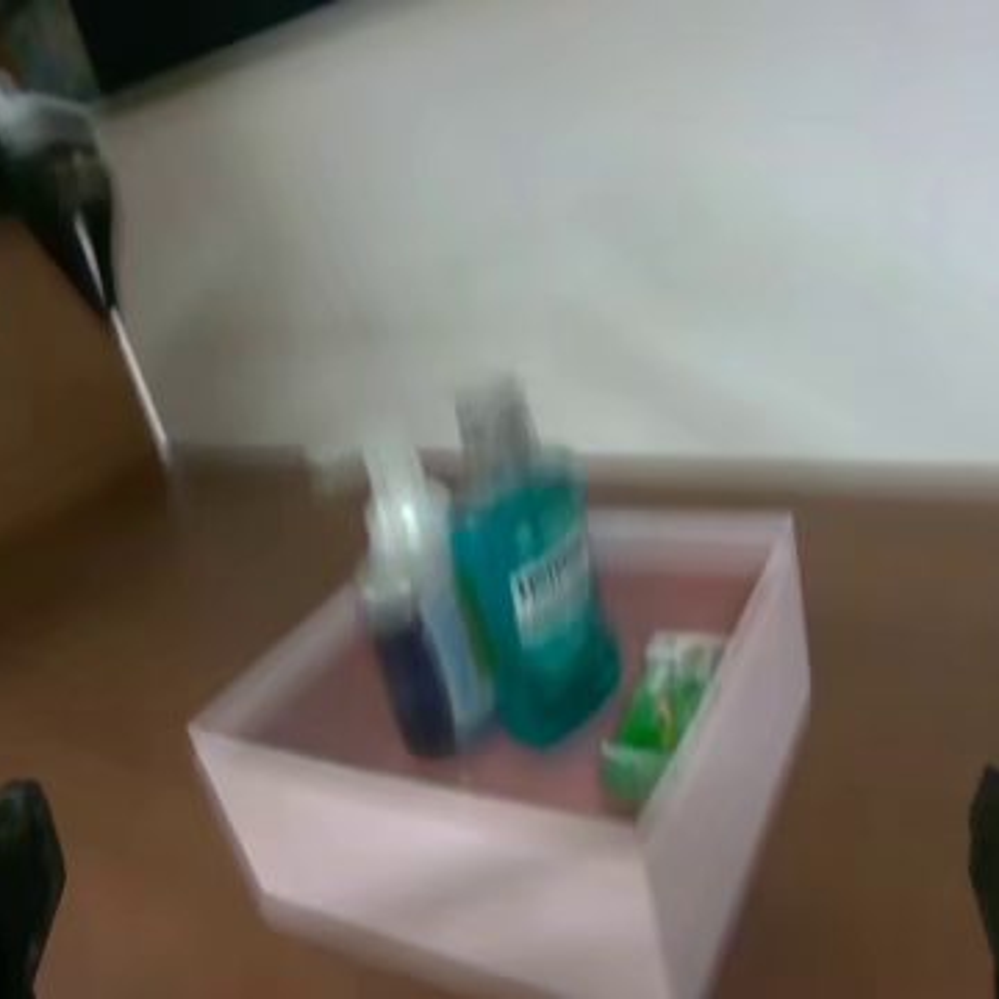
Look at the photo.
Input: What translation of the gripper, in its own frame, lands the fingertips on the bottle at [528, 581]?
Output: 0.6 in to the right; 5.1 in down; 10.9 in forward
